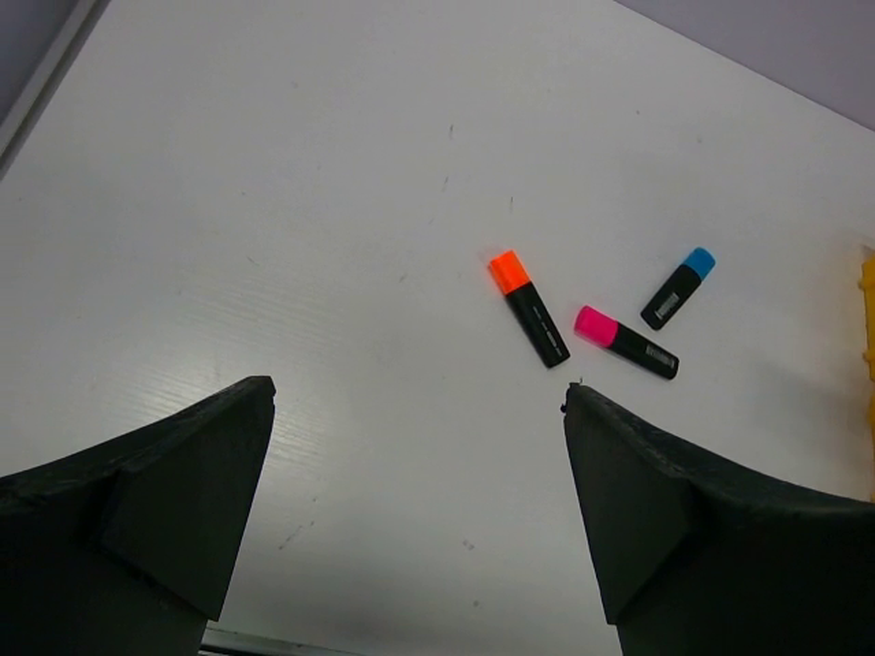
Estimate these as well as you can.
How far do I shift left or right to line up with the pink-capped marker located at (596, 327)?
right: 14.1 centimetres
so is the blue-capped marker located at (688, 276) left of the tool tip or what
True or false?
false
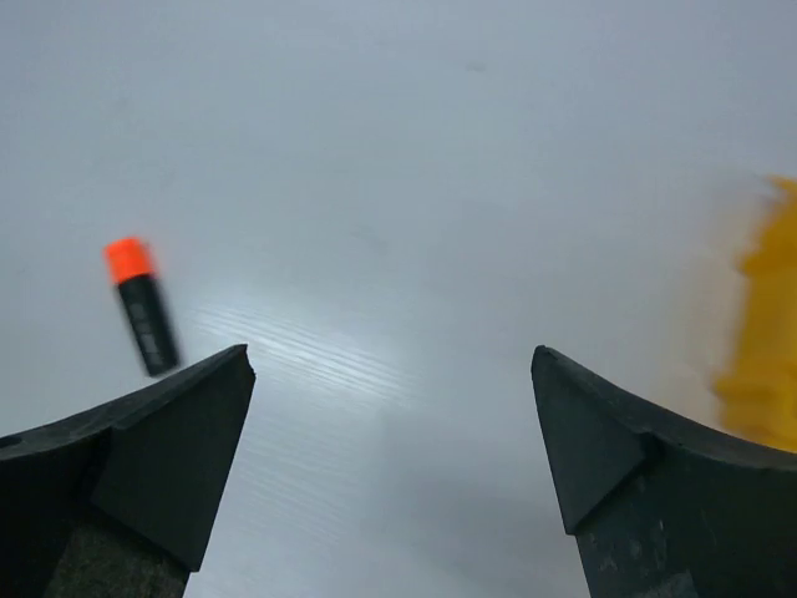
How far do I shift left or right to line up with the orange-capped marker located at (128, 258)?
left: 20.4 centimetres
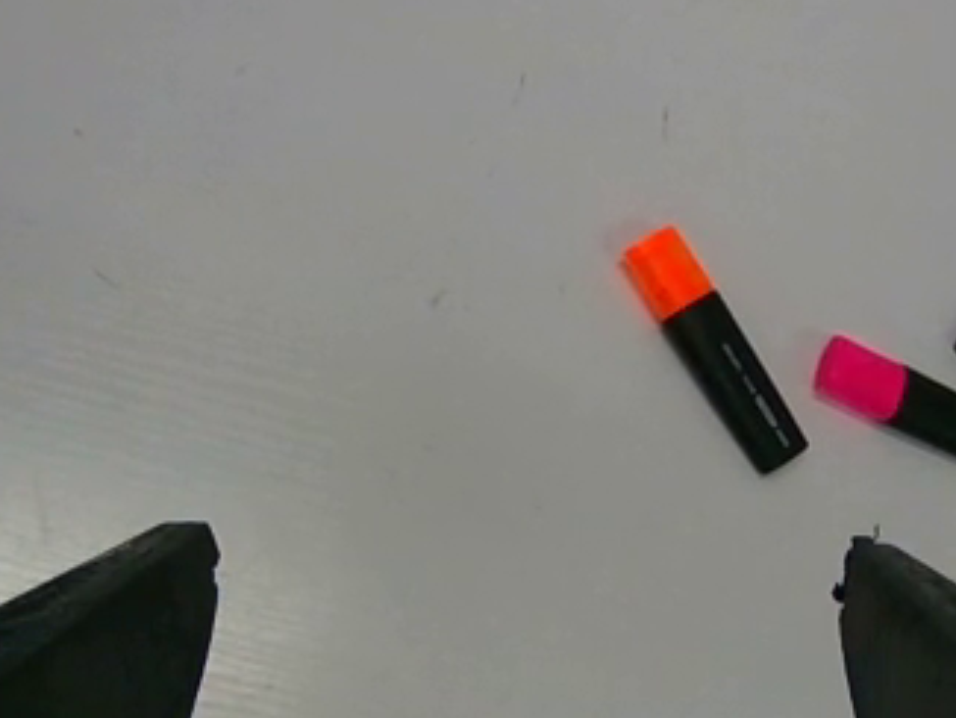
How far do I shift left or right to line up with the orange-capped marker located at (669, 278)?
right: 4.3 centimetres
